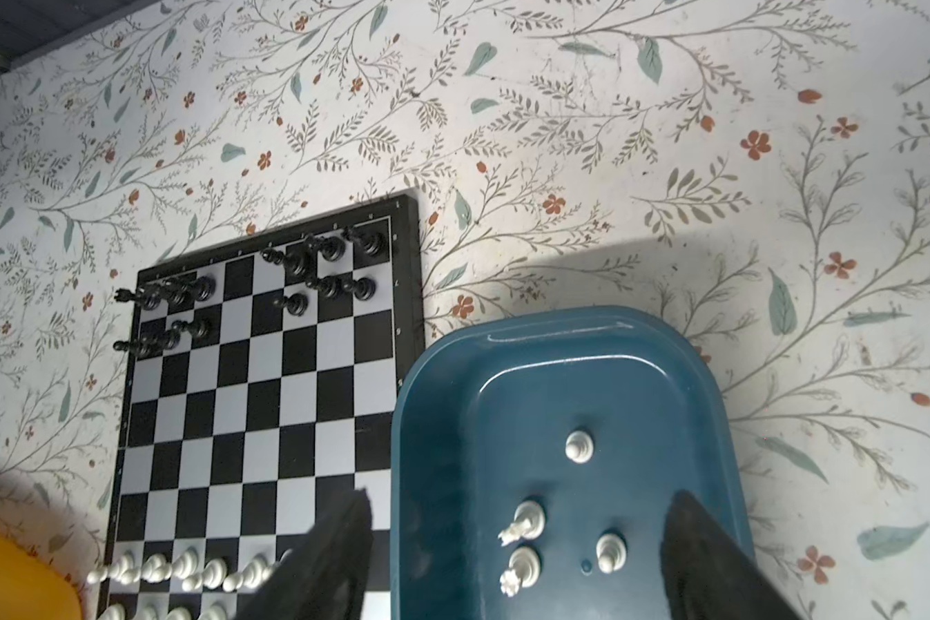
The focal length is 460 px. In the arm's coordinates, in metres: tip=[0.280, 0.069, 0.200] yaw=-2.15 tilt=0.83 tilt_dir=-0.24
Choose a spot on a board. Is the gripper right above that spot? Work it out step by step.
Board: pixel (258, 413)
Spot straight below the gripper: (625, 446)
Offset right in the image ≈ -0.259 m
Offset up in the image ≈ 0.016 m
Image right, in the arm's axes = (cos(yaw), sin(yaw)) = (cos(-2.15), sin(-2.15)) = (-0.547, -0.837)
Image up, in the arm's axes = (-sin(yaw), cos(yaw)) = (0.837, -0.547)
Move = offset right · image right + offset up · image up = -0.259 · (-0.547, -0.837) + 0.016 · (0.837, -0.547) = (0.155, 0.208) m
Target = tip + move = (0.280, 0.069) + (0.155, 0.208) = (0.435, 0.277) m
Distance to move = √(0.155² + 0.208²) = 0.259 m
Lined up (within 0.02 m)? 0.259 ≥ 0.02, so no
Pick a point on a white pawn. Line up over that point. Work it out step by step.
White pawn: pixel (115, 615)
Spot straight below the gripper: (625, 446)
Offset right in the image ≈ -0.365 m
Offset up in the image ≈ -0.114 m
Image right, in the arm's axes = (cos(yaw), sin(yaw)) = (cos(-2.15), sin(-2.15)) = (-0.547, -0.837)
Image up, in the arm's axes = (-sin(yaw), cos(yaw)) = (0.837, -0.547)
Move = offset right · image right + offset up · image up = -0.365 · (-0.547, -0.837) + (-0.114) · (0.837, -0.547) = (0.104, 0.368) m
Target = tip + move = (0.280, 0.069) + (0.104, 0.368) = (0.384, 0.437) m
Distance to move = √(0.104² + 0.368²) = 0.382 m
Lined up already (within 0.02 m)? 0.382 ≥ 0.02, so no
